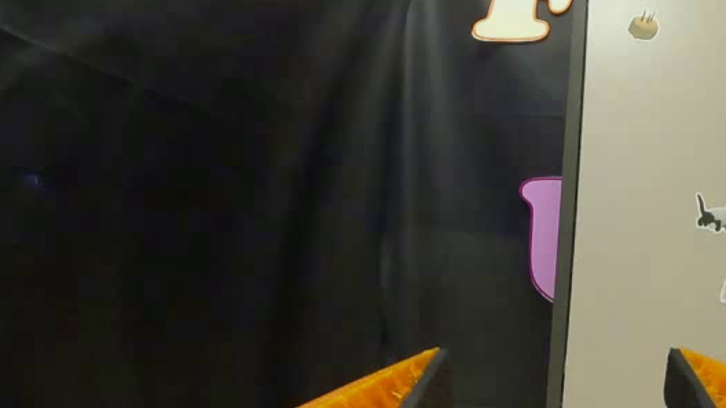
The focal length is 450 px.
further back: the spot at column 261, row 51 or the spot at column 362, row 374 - The spot at column 362, row 374
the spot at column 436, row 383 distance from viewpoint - 0.138 m
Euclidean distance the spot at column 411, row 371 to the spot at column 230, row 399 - 0.538 m
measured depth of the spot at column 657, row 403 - 0.350 m
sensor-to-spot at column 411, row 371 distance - 0.140 m
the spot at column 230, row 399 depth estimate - 0.560 m
